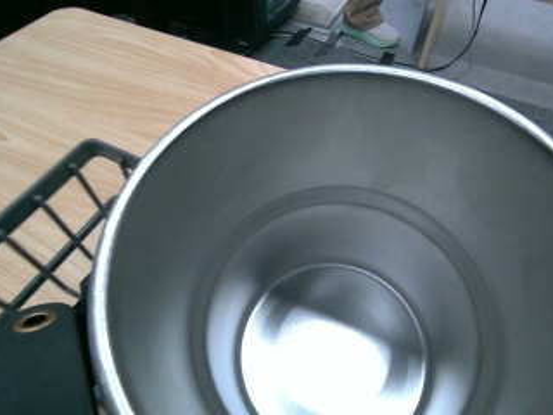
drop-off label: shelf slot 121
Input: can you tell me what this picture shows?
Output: it's a close look down into an empty shiny metal cup, with a wood-look table and a dark wire basket behind it and part of a person's leg and shoe in the background.
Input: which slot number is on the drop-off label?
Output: the label says slot 121.
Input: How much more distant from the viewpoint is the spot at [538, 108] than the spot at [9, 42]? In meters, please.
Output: 0.928
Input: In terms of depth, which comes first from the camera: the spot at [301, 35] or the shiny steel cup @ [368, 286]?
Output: shiny steel cup @ [368, 286]
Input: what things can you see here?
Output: a shiny metal cup, a dark wire basket, a wooden table, a dark piece with a brass-colored ring, a cable and someone's foot in a light shoe.
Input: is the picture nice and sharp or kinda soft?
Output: a bit soft and grainy
